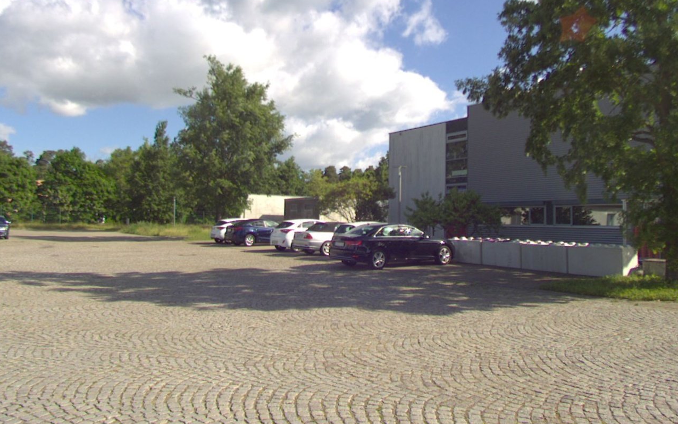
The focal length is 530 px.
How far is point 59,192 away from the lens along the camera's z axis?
73.5 meters

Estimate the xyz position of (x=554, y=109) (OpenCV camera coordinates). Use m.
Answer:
(5.22, -2.40, 12.86)

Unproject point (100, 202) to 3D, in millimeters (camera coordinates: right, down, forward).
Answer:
(-34361, -1380, 76030)

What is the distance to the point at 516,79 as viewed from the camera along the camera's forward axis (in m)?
11.7

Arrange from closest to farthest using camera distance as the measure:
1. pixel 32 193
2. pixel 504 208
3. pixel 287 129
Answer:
1. pixel 504 208
2. pixel 287 129
3. pixel 32 193

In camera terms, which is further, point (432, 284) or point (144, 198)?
point (144, 198)

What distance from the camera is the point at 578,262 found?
15.4 meters

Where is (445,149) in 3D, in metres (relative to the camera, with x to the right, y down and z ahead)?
(7.16, -4.11, 35.51)

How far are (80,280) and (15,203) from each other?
65878mm

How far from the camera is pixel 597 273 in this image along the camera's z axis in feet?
48.9

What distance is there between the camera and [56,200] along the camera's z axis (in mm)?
77820

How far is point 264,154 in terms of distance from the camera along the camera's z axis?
34.1m

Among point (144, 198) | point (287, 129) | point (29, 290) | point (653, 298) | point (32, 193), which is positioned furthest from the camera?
point (32, 193)

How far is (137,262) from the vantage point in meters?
21.0

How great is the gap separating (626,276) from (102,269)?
1625cm

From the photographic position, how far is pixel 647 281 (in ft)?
44.7

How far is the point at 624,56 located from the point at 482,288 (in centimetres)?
591

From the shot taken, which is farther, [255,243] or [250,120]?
[250,120]

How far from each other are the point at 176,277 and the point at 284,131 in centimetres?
2355

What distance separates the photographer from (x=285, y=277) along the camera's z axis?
15817 mm

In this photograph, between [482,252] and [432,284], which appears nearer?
[432,284]

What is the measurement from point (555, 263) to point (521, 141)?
51.7 ft

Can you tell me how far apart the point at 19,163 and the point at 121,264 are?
211ft
